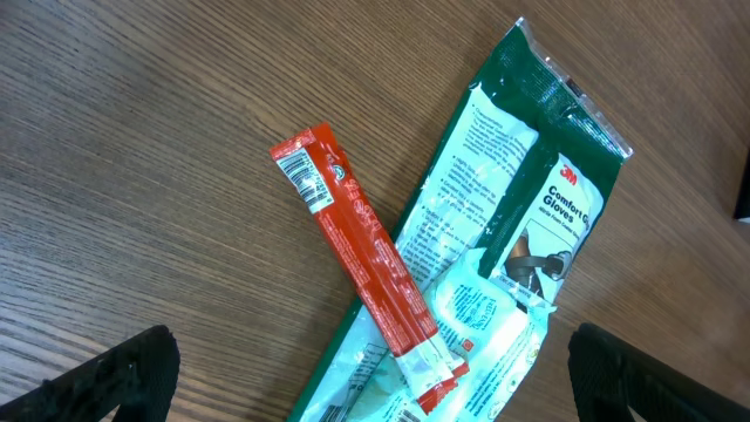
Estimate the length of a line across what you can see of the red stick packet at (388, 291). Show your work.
Physical size ≈ 15.3 cm
Edges: (296, 135), (449, 393)
Apparent size = sqrt((449 - 296)^2 + (393 - 135)^2) = 300 px
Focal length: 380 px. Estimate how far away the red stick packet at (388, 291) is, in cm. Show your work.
Depth = focal length * physical size / apparent size = 380 * 15.3 / 300 = 19.4 cm
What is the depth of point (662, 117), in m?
0.294
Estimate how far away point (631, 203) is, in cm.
29.1
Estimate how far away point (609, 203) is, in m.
0.282
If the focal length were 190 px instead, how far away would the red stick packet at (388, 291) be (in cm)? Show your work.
Depth = focal length * physical size / apparent size = 190 * 15.3 / 300 = 9.7 cm
